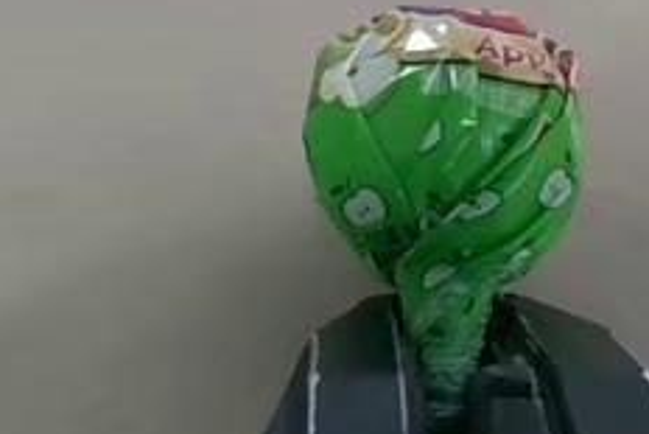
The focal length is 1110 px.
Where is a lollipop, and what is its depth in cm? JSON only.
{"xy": [446, 175], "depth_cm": 8.5}
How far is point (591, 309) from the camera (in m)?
0.099
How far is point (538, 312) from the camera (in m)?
0.094
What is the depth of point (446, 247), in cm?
8.7
